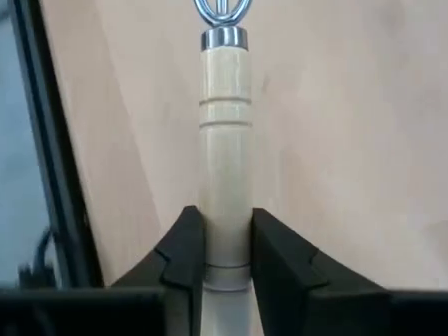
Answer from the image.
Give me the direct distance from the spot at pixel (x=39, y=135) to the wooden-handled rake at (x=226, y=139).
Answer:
~8 inches
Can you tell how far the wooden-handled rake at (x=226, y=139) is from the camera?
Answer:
~4 inches
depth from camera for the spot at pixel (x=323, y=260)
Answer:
~3 inches
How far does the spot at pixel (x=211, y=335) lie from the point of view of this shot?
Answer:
~4 inches
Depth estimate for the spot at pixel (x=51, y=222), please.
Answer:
~9 inches
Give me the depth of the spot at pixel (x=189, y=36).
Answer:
~9 inches
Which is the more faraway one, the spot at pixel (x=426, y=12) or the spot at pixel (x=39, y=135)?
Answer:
the spot at pixel (x=39, y=135)
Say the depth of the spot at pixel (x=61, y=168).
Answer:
~9 inches
